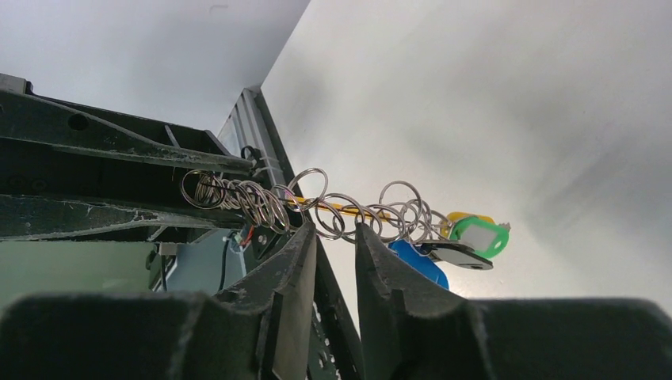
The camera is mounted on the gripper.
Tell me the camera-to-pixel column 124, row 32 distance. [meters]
Approximately 0.592 m.

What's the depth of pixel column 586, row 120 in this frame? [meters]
Close to 0.220 m.

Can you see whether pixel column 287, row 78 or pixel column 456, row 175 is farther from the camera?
Pixel column 287, row 78 lies farther out.

